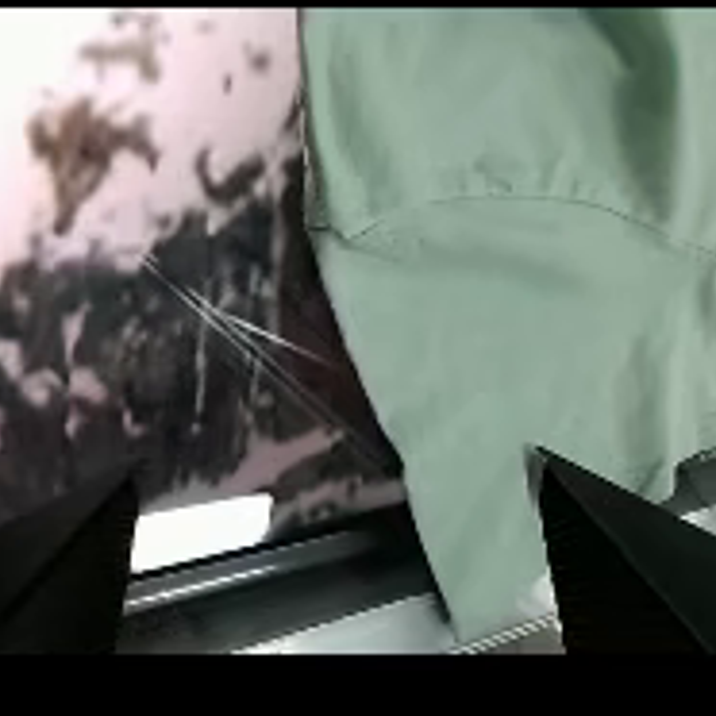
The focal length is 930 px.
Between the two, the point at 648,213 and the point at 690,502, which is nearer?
the point at 648,213

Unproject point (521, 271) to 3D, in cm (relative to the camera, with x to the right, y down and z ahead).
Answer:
(5.5, -2.9, 31.1)

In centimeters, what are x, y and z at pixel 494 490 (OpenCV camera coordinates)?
(5.2, 5.0, 35.3)

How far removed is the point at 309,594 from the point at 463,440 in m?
0.08

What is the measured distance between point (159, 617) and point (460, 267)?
149 mm

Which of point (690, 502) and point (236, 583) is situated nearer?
point (236, 583)

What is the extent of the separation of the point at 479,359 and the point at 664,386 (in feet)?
0.37

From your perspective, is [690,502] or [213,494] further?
[690,502]

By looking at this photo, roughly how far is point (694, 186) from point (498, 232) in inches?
3.83

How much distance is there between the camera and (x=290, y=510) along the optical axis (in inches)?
12.27

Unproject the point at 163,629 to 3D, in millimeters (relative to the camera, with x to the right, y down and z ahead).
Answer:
(-64, 89, 302)

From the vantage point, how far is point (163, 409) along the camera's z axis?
0.878 feet

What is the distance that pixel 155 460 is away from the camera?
0.27 meters

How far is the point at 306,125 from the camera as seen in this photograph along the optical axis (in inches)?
9.89

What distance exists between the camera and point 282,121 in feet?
0.81

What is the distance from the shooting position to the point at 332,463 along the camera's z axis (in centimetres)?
31.3

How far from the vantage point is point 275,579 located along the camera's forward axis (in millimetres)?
320

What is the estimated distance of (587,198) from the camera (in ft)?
1.03

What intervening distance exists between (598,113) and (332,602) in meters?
0.20

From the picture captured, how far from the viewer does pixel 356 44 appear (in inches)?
9.64

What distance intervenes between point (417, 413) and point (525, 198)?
0.259 ft
